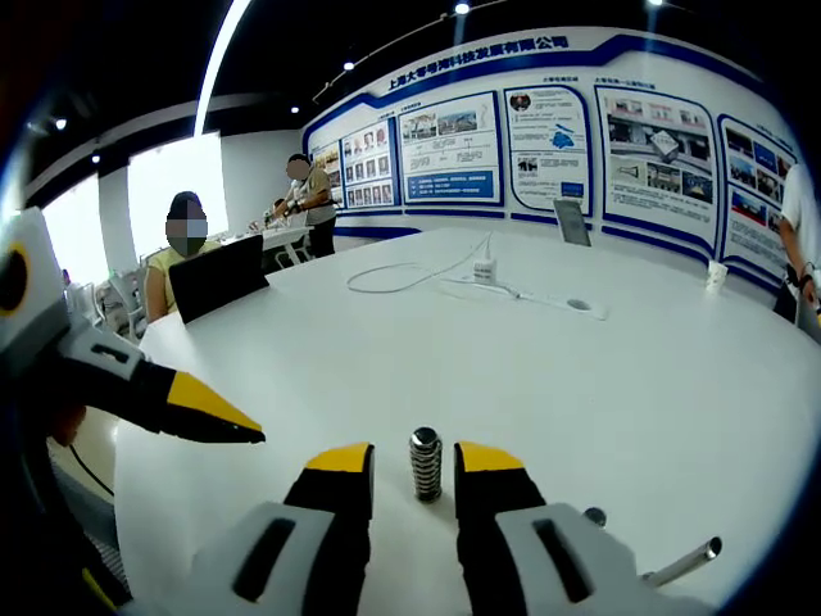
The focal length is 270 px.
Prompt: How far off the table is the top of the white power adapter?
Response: 1.7 in

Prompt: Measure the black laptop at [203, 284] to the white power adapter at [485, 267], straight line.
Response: 21.5 in

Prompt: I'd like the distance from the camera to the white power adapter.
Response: 17.1 in

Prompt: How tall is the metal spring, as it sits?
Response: 2.3 in

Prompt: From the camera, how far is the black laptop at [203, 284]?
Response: 16.6 in

